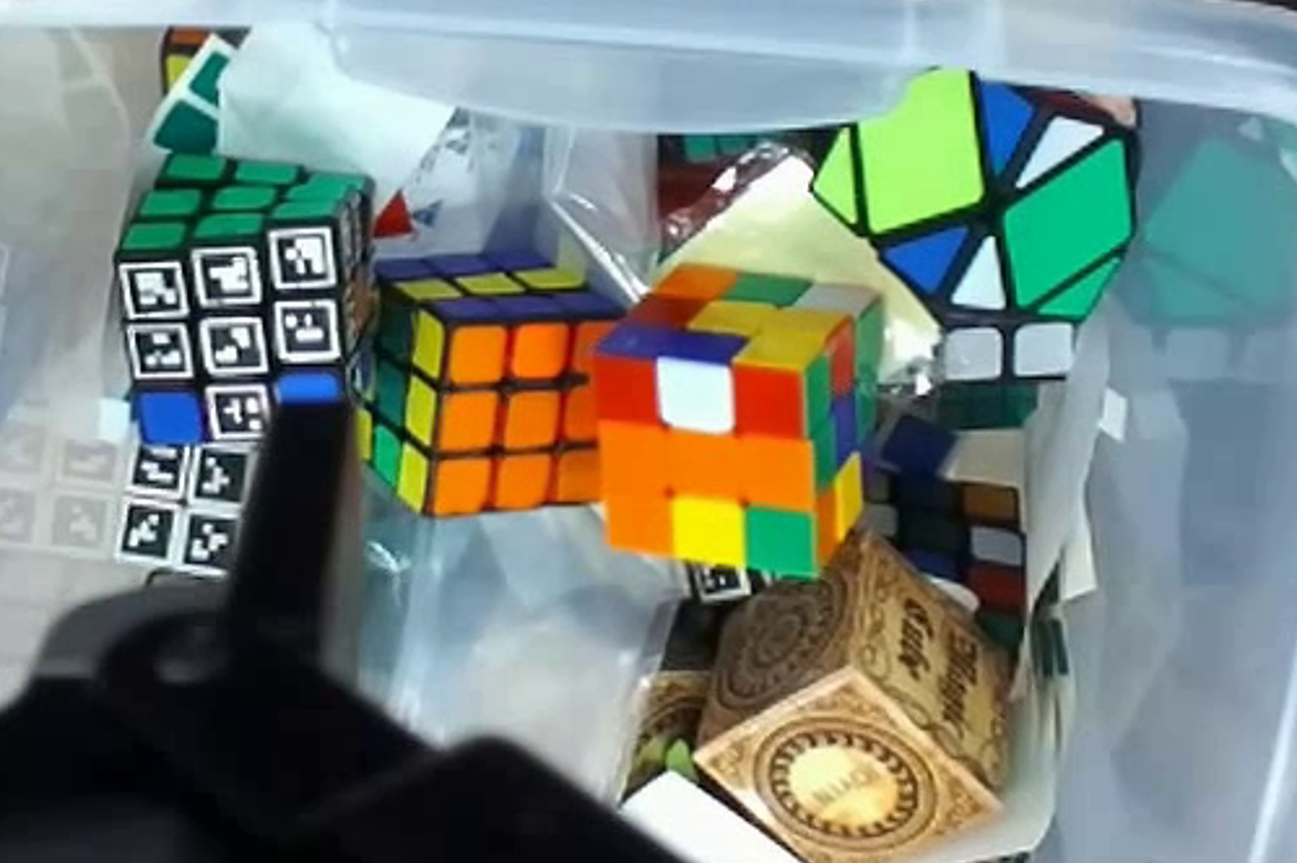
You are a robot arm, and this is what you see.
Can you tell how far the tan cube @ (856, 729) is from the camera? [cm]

Approximately 49.1cm.

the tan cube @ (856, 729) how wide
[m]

It measures about 0.083m.

